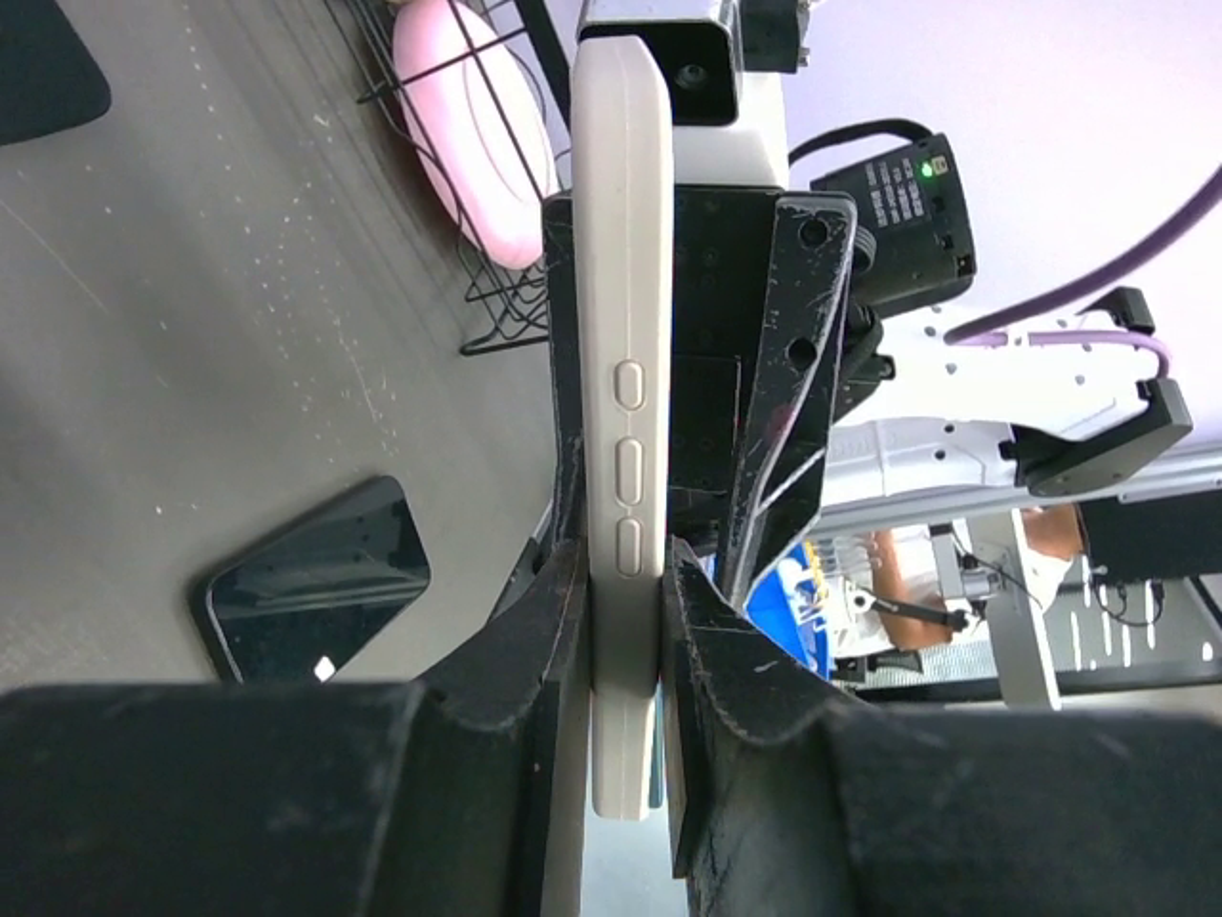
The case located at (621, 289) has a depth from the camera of four inches.
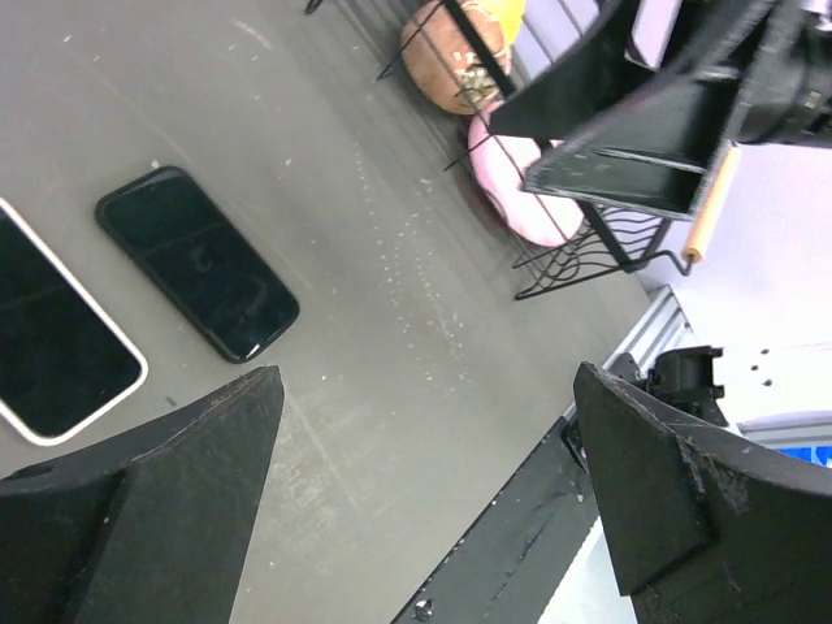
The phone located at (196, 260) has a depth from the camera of fifteen inches.
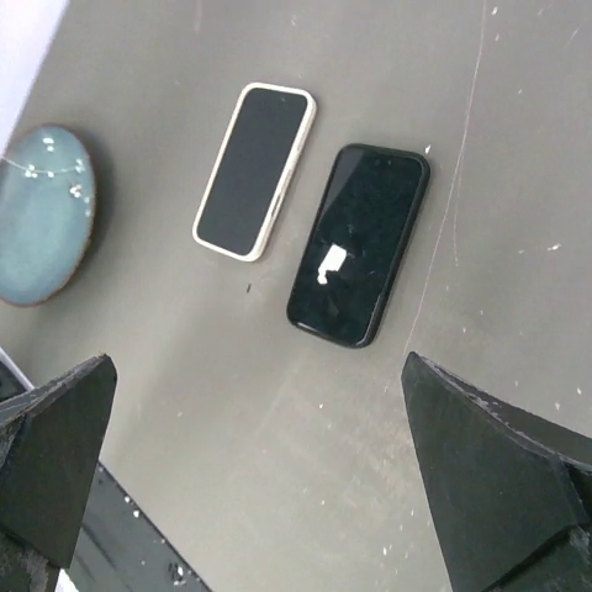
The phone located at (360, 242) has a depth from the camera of fifteen inches.
